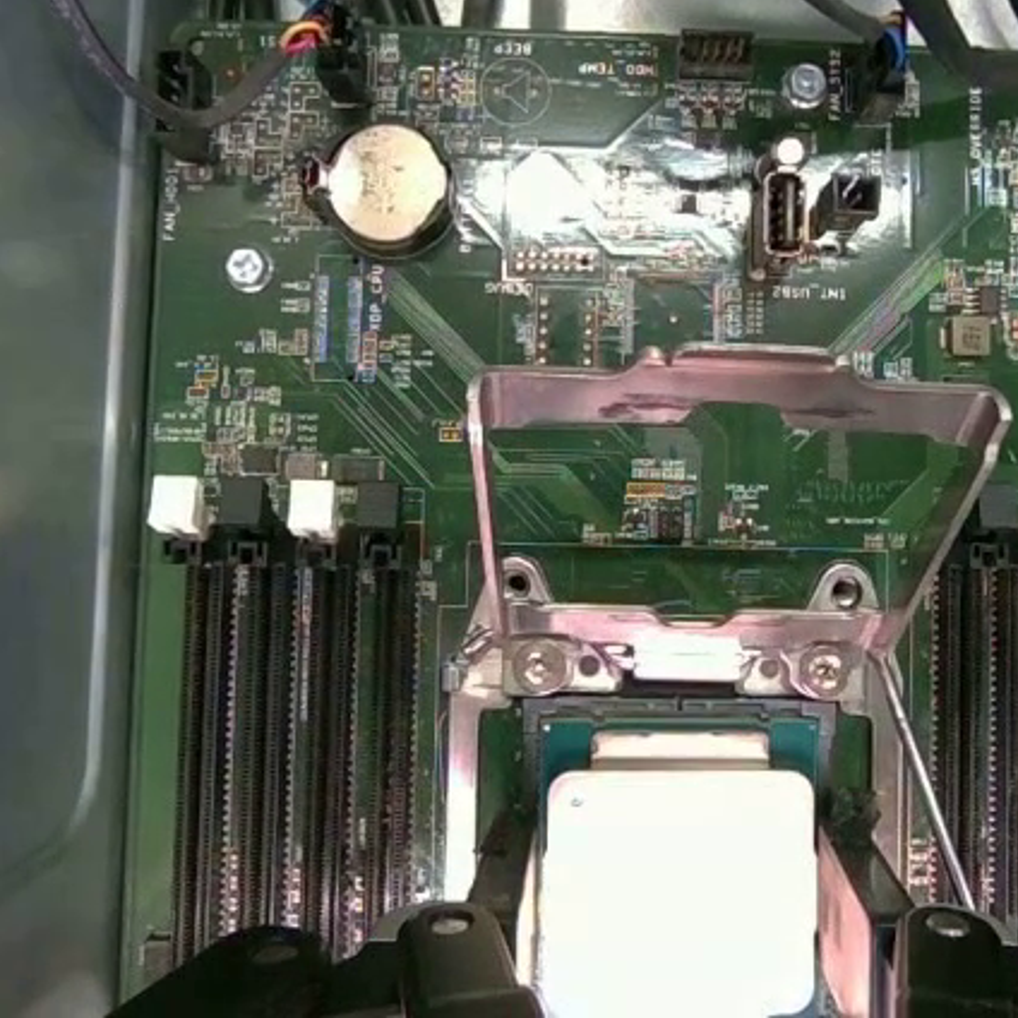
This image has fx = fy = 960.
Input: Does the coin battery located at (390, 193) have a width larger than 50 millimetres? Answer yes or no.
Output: no
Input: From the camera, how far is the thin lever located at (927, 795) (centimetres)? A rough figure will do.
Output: Close to 16 centimetres.
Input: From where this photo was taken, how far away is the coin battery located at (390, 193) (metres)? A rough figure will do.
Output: Its depth is about 0.16 metres.
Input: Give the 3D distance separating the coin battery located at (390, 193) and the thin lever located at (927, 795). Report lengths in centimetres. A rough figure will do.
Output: It comes to 14 centimetres.
